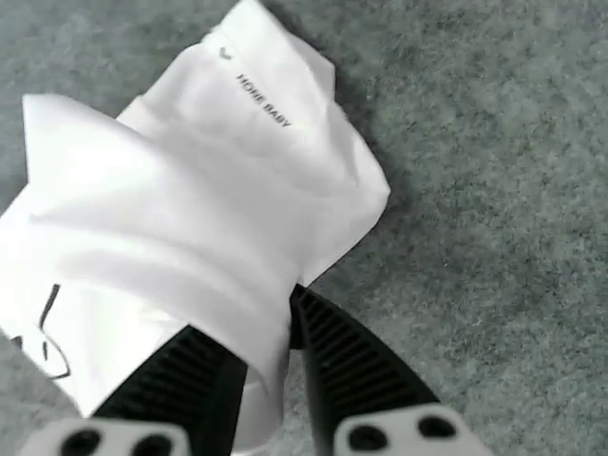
Prompt: Could you estimate how far the spot at <314, 38> is from the camera? (in inches)
Response: 7.3 inches.

Prompt: i need the depth for the spot at <576, 362>
(in inches)
Response: 7.8 inches.

Prompt: Tell me how far into the scene the spot at <423, 279> sits, measured from the camera. (in inches)
Response: 7.8 inches.

